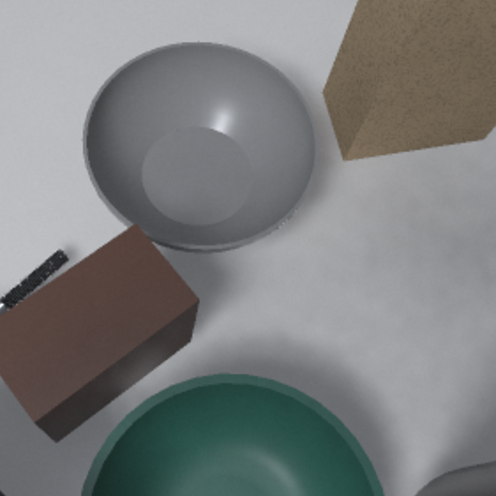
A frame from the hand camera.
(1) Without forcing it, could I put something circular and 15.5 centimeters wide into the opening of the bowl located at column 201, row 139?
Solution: no
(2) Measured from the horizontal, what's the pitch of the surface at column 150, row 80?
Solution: about 59°
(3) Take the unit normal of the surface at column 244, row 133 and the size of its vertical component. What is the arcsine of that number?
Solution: about 54°
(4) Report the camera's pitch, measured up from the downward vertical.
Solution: about 24°
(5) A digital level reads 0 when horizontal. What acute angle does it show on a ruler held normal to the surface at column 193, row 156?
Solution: about 90°
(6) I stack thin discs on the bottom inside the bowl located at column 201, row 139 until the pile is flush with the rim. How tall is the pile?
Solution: about 2.5 centimeters
